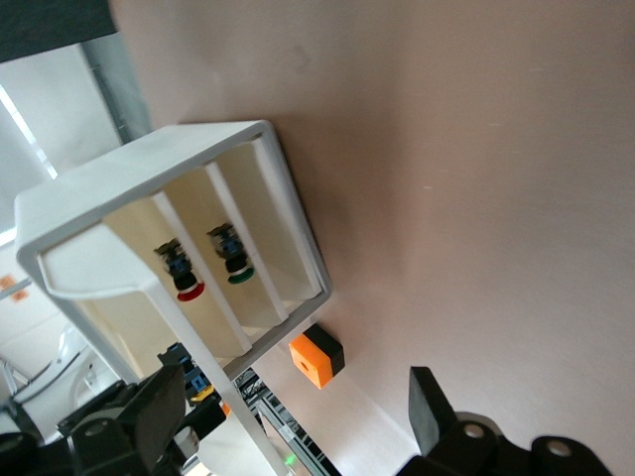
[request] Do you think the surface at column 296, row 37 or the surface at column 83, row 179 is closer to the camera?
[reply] The surface at column 296, row 37 is nearer.
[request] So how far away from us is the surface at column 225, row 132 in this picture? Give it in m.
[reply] Looks like 0.46m.
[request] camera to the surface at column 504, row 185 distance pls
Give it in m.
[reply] About 0.28m from the camera.
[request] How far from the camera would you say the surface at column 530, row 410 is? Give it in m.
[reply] I'd estimate 0.38m.
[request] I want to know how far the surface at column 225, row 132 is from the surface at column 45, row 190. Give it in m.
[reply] Approximately 0.30m.
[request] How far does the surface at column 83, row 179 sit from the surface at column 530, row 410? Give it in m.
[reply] Roughly 0.60m in a straight line.
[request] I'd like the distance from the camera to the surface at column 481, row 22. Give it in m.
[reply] Close to 0.23m.
